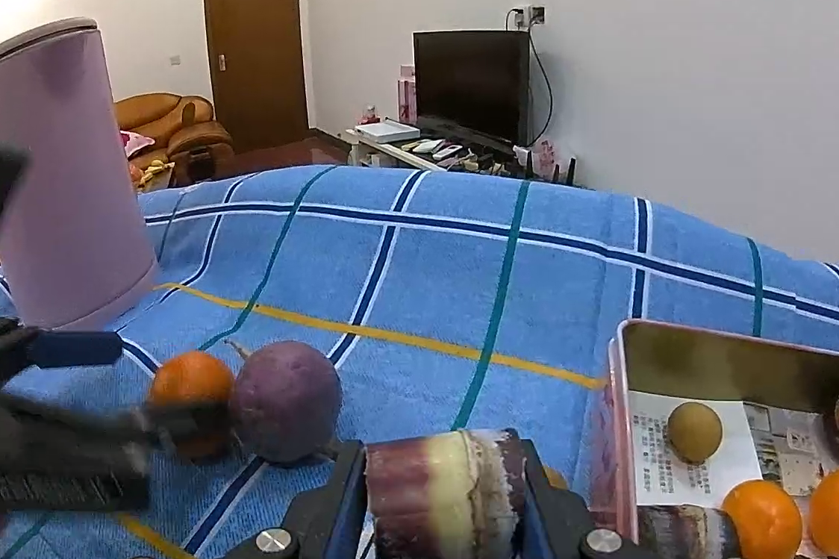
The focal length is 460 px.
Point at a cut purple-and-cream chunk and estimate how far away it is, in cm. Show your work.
Position in the image: (447, 496)
Edges: (370, 509), (523, 497)
Apparent span = √((523 − 370)² + (509 − 497)²) = 153 px
Actual span ≈ 3.3 cm
Depth = focal length × actual span ÷ apparent span = 460 × 3.3 ÷ 153 = 9.9 cm
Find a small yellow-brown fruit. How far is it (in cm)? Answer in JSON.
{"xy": [696, 428], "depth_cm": 17.4}
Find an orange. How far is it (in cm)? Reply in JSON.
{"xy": [766, 516], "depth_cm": 12.2}
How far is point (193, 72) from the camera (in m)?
3.216
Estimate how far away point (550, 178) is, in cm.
142.8
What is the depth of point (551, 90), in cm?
149.8
